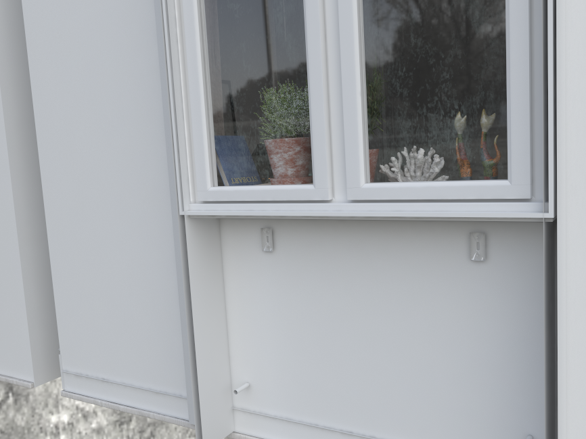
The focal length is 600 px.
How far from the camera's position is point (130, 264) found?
7.47 ft

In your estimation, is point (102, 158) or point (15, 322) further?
point (15, 322)

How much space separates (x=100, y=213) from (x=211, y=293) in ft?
2.10

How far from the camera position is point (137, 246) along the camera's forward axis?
2245mm

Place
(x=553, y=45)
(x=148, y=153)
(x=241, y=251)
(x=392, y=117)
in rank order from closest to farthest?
(x=553, y=45) < (x=392, y=117) < (x=241, y=251) < (x=148, y=153)

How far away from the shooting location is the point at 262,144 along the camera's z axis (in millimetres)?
1763

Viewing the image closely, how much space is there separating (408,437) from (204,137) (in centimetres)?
109

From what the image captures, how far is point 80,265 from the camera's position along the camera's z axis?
95.6 inches

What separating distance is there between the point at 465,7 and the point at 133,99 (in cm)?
123

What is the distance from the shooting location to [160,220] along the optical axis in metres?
2.17

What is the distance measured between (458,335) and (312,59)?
854 mm

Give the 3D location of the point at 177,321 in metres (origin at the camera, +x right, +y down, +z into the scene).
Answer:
(-0.42, 0.37, 2.19)

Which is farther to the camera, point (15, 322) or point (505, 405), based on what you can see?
point (15, 322)

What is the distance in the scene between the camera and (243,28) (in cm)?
175

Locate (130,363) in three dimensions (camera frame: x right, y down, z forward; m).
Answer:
(-0.64, 0.57, 2.35)

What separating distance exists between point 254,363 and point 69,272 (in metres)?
0.94

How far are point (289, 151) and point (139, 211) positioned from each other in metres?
0.77

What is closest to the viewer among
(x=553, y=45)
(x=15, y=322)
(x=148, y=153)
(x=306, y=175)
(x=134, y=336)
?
(x=553, y=45)

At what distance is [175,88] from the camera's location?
1.84m

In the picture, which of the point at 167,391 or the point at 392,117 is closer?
the point at 392,117

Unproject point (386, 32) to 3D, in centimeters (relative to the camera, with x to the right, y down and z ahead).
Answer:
(24, -48, 153)

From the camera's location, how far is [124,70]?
7.09 feet

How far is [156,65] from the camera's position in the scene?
2.08 meters
